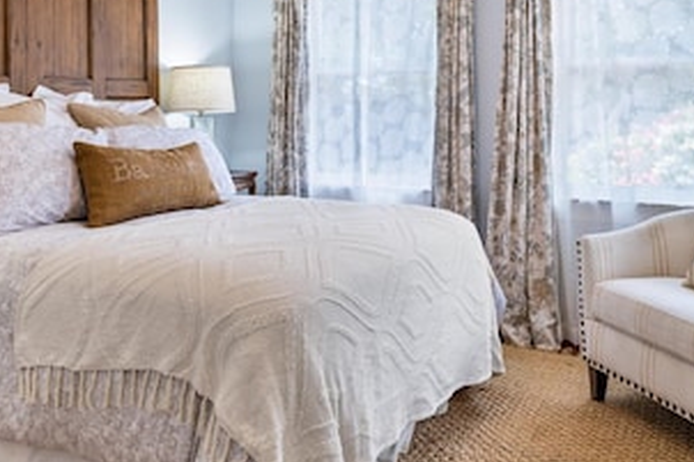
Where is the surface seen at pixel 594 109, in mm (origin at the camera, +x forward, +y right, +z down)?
(3560, 1298, -647)

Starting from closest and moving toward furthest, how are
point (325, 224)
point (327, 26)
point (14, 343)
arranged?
1. point (14, 343)
2. point (325, 224)
3. point (327, 26)

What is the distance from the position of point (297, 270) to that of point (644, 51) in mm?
2517

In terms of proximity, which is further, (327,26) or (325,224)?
(327,26)

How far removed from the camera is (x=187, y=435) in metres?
1.69

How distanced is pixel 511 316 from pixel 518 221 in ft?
1.67

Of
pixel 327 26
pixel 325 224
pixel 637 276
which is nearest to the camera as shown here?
pixel 325 224

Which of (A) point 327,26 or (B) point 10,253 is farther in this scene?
(A) point 327,26

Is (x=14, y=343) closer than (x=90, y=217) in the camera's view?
Yes

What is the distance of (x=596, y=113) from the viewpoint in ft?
11.7

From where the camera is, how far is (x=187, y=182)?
2.78m

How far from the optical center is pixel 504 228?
377 centimetres

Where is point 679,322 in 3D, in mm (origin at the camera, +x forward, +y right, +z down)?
(2370, 1128, 303)

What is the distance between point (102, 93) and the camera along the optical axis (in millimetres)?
3736

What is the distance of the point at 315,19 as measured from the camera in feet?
14.2

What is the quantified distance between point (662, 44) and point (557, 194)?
3.03 ft

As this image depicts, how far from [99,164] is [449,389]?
1472mm

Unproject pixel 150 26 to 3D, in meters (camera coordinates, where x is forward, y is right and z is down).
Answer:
(4.00, -1.16, -1.22)

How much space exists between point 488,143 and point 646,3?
3.60ft

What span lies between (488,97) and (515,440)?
6.59ft

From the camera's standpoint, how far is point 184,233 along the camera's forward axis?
7.15 ft

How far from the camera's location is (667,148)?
11.2ft

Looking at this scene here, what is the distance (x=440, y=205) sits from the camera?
3.94 meters
